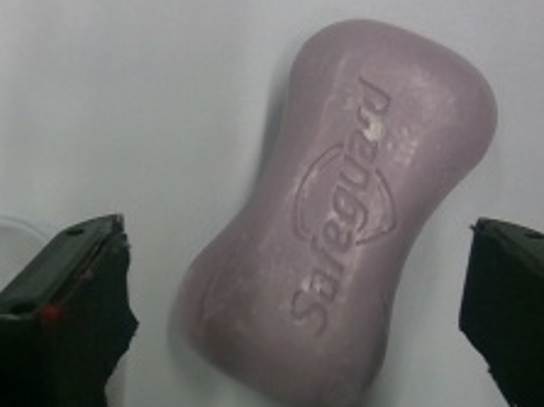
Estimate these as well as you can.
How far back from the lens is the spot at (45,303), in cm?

6.8 centimetres

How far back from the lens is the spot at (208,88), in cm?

15.5 centimetres

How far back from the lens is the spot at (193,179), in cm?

15.1 centimetres

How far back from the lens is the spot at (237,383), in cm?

14.2 centimetres

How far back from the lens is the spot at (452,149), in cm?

12.1 centimetres

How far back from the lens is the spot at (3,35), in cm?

16.0 centimetres

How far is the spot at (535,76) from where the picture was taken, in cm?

15.1 centimetres

